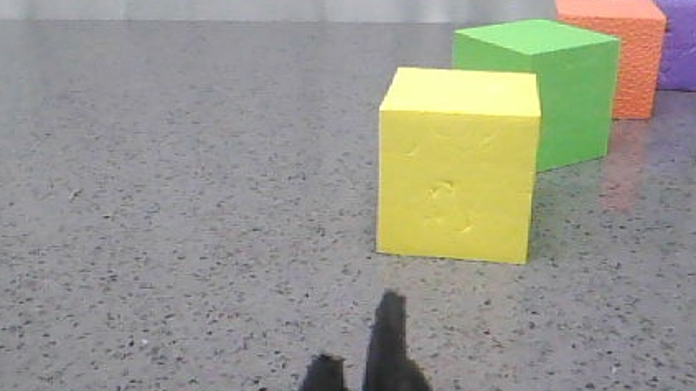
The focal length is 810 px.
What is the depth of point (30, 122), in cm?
47.8
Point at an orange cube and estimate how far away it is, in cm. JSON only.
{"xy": [632, 20], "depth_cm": 46.0}
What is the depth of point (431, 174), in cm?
31.1
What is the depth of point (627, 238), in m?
0.343
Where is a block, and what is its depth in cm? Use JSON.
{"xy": [457, 129], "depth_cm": 30.2}
